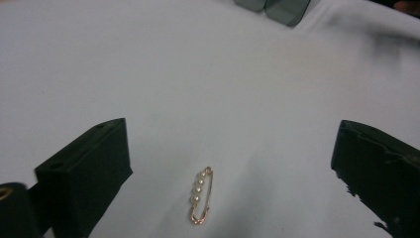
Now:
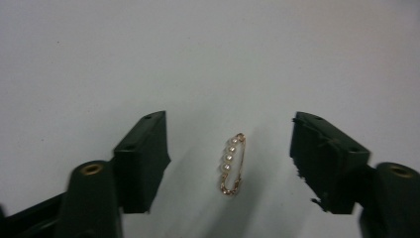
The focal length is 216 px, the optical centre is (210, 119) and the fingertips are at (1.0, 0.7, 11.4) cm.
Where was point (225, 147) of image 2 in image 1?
[195, 180]
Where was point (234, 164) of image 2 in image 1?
[202, 195]
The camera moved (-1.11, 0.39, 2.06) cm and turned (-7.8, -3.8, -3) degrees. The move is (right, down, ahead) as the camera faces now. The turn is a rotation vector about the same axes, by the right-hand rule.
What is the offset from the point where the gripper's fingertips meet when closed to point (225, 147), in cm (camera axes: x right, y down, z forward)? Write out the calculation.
Same point in image 1: (195, 180)
Lens distortion: small
Without the rotation = (195, 180) rotated by (7.8, 3.8, 3) degrees = (207, 149)
Shift in x = 207 - 225 = -18 px
Pixels from centre = 207 - 210 = -3 px
Depth = (focal length · move right - pixels from centre · move ahead) / shift = (216 · (-1.11) - (-3) · 2.06) / (-18) = (-239.76 - (-6.18)) / (-18) = -233.58 / (-18) = 13.0 cm
Right of the camera = (x - centre x) · depth / focal length = (225 - 210) · 13.0 / 216 = 0.9 cm
Down from the camera = (y - centre y) · depth / focal length = (147 - 119) · 13.0 / 216 = 1.7 cm
Offset = (right, down, depth) - fingertips = (0.9, 1.7, 13.0) - (1.0, 0.7, 11.4) = (-0.1, 1.0, 1.6) cm
Between the fingers? maybe
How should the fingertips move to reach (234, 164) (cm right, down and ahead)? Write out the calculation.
Same point in image 1: (202, 195)
Lens distortion: small
Without the rotation = (202, 195) rotated by (7.8, 3.8, 3) degrees = (213, 163)
Shift in x = 213 - 234 = -21 px
Pixels from centre = 213 - 210 = 3 px
Depth = (focal length · move right - pixels from centre · move ahead) / shift = (216 · (-1.11) - 3 · 2.06) / (-21) = (-239.76 - 6.18) / (-21) = -245.94 / (-21) = 11.7 cm
Right of the camera = (x - centre x) · depth / focal length = (234 - 210) · 11.7 / 216 = 1.3 cm
Down from the camera = (y - centre y) · depth / focal length = (164 - 119) · 11.7 / 216 = 2.4 cm
Offset = (right, down, depth) - fingertips = (1.3, 2.4, 11.7) - (1.0, 0.7, 11.4) = (0.3, 1.7, 0.3) cm
Between the fingers? maybe
